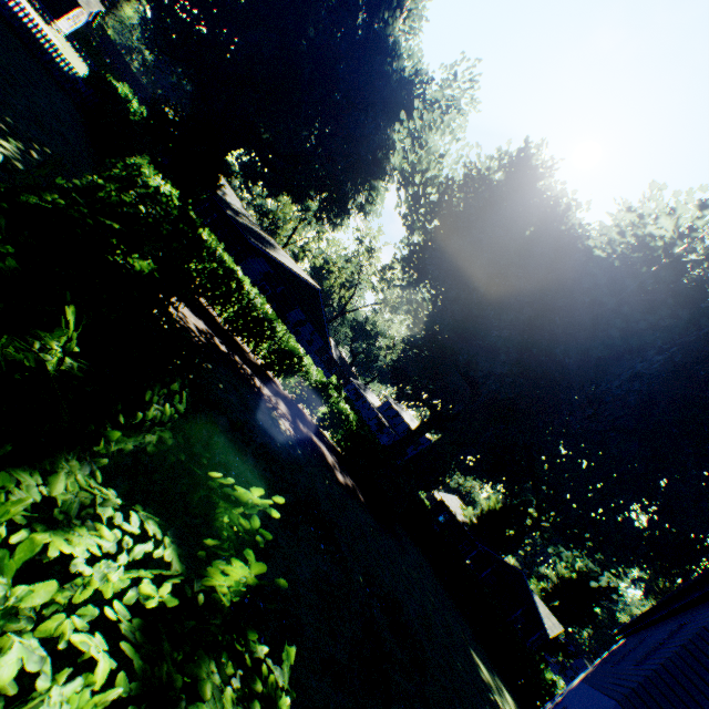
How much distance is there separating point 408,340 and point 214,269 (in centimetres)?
5234

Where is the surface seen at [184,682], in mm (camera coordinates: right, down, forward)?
(-548, 1058, 1142)

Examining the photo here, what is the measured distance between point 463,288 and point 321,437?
37.7ft

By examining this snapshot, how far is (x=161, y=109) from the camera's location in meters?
28.3

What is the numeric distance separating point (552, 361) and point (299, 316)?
18.7 metres

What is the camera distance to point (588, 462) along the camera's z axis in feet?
61.6

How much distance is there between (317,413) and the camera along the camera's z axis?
2075 centimetres

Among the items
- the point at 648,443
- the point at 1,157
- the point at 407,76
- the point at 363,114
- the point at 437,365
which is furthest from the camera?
the point at 363,114

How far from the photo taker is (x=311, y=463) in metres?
14.3

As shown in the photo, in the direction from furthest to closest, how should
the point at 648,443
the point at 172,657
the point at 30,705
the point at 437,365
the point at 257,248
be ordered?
the point at 257,248
the point at 437,365
the point at 648,443
the point at 172,657
the point at 30,705

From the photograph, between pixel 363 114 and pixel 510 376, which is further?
pixel 363 114

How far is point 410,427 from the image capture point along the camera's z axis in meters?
67.7

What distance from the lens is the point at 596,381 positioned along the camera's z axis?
53.6 feet

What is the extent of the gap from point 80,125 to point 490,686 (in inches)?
1338

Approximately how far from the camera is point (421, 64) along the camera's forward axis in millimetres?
26391

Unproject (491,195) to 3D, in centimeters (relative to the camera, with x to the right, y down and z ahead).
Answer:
(741, -861, 1920)

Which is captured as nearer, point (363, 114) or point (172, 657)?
point (172, 657)

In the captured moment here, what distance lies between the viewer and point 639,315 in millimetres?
13555

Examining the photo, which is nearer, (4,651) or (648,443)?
(4,651)

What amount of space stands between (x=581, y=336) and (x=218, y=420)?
1634 centimetres

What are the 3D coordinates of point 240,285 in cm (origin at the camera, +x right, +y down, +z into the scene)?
(-500, -305, 1562)

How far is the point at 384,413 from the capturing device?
73.2 meters

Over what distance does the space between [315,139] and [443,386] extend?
32.2m
